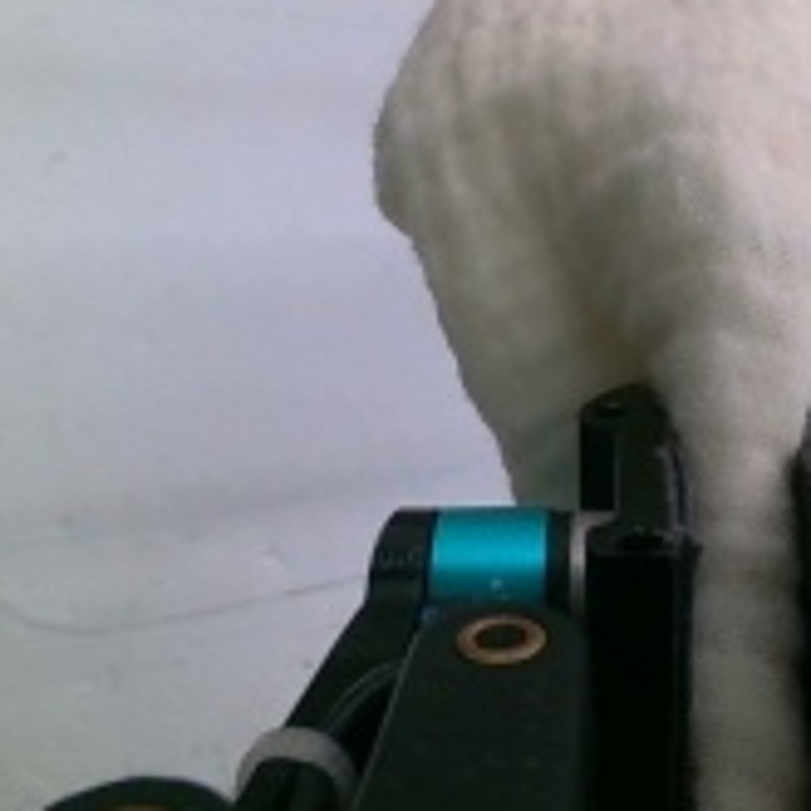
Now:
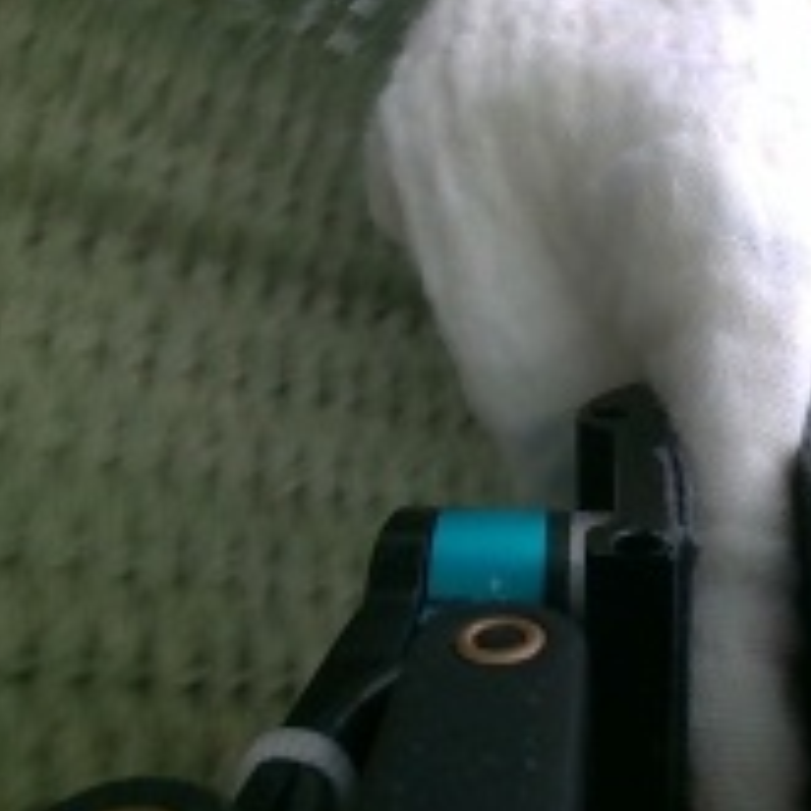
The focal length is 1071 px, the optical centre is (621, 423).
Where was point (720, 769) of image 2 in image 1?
moved
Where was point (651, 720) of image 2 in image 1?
on the gripper
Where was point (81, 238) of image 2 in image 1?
out of view
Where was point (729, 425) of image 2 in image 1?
moved
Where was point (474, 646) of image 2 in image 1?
on the gripper
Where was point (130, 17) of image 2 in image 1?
out of view
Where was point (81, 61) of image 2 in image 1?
out of view
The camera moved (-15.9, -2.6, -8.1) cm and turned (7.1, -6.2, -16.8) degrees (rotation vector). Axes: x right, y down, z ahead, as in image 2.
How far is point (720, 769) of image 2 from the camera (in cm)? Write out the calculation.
Match in image 1: it moved, so can't triangulate
Depth by eye ≈ 8.8 cm
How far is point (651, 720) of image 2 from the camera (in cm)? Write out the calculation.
Match in image 1: it moves with the camera, so can't triangulate
Depth by eye ≈ 8.1 cm
